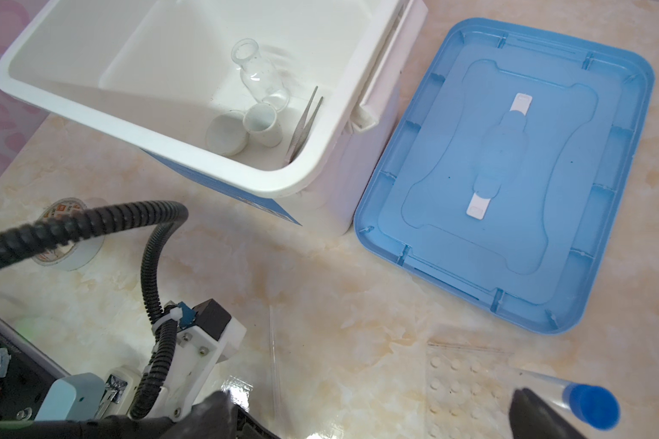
(1) is the blue-capped tube at pixel (591,404) down or up from the white tub at pixel (272,181) in the photo? one word answer
Solution: Down.
(2) Direction check: does moving the blue-capped tube at pixel (591,404) to the white tub at pixel (272,181) mean going left or right in the image?
Solution: Left.
(3) Which way must the blue-capped tube at pixel (591,404) move to reach the thin rod at pixel (273,362), left or right?
Solution: Left.
(4) Destination is the thin rod at pixel (273,362). Moving the blue-capped tube at pixel (591,404) there: closer to the camera or farther from the camera?
Solution: Farther.
(5) Image-space vertical direction of the white tub at pixel (272,181) relative to the thin rod at pixel (273,362): up or down?
Solution: Up.
(6) Would carrying the thin rod at pixel (273,362) to the white tub at pixel (272,181) move it farther from the camera or closer to the camera?
Solution: Closer.
